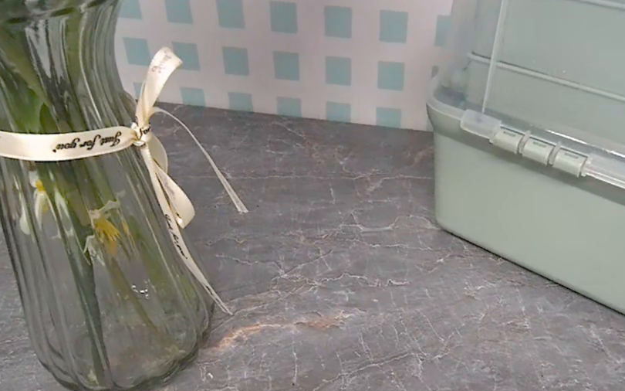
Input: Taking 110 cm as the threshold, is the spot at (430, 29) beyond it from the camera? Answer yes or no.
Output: no
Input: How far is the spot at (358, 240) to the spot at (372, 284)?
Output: ~5.1 cm
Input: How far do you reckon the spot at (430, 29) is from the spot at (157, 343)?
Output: ~41.0 cm
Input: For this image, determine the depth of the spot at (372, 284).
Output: ~38.2 cm
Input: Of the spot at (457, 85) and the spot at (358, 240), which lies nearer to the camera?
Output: the spot at (457, 85)
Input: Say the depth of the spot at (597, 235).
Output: ~31.7 cm
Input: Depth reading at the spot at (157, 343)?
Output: ~31.4 cm
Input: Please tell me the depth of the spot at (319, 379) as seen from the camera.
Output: ~31.8 cm
